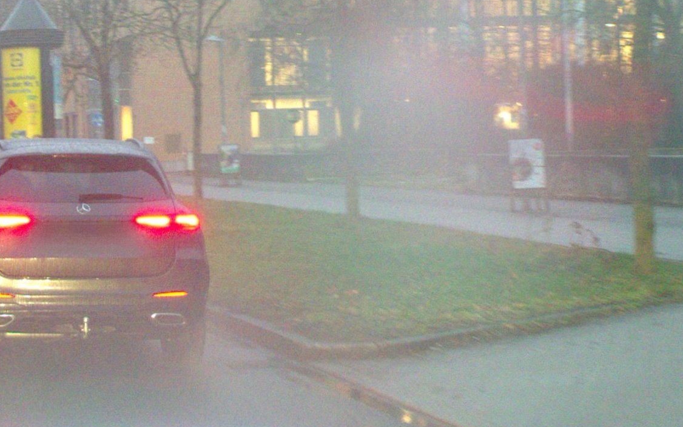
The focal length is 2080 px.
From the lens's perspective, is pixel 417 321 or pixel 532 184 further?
pixel 532 184

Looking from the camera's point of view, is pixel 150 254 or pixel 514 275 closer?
pixel 150 254

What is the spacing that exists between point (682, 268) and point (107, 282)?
34.5 feet

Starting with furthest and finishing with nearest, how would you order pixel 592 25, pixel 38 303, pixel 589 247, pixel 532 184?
pixel 592 25 → pixel 532 184 → pixel 589 247 → pixel 38 303

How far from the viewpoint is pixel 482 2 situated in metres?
62.9

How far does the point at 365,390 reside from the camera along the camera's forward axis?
537 inches

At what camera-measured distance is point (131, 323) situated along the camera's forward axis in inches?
530

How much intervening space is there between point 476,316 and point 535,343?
1.39 metres

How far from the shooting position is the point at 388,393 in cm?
1333

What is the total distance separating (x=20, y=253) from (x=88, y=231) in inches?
17.8

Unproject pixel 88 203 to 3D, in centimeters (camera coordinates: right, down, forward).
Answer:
(-164, -7, 1341)

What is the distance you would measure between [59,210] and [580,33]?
3675cm

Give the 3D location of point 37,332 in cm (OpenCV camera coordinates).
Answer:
(-196, 76, 1339)

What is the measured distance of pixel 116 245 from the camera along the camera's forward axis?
530 inches

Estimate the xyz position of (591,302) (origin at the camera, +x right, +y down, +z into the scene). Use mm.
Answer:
(2168, 766, 18138)

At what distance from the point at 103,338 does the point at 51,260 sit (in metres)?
0.61

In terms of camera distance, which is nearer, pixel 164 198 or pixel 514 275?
pixel 164 198

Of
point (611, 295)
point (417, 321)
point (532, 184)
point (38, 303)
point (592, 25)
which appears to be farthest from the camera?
point (592, 25)

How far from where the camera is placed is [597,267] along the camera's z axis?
22.0 m

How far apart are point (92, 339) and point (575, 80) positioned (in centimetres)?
4979

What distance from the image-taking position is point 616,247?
21917mm

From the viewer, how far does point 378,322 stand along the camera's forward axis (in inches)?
662

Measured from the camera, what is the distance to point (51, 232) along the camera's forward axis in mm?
13401
